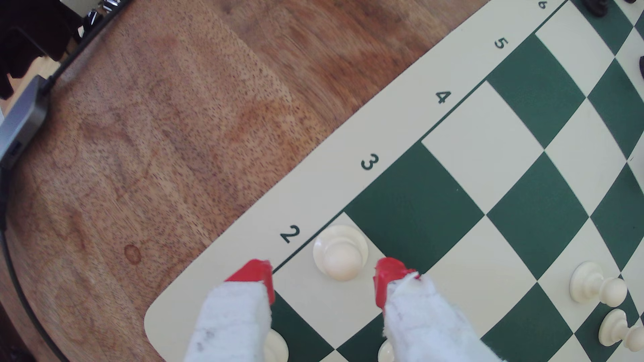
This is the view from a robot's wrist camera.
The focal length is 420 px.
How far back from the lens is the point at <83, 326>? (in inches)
5.6 in
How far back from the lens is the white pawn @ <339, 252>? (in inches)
5.2 in
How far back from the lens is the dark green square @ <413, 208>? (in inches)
5.6 in
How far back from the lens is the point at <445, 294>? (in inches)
5.6 in
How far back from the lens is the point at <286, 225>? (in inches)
5.6 in
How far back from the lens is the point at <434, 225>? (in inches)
5.6 in
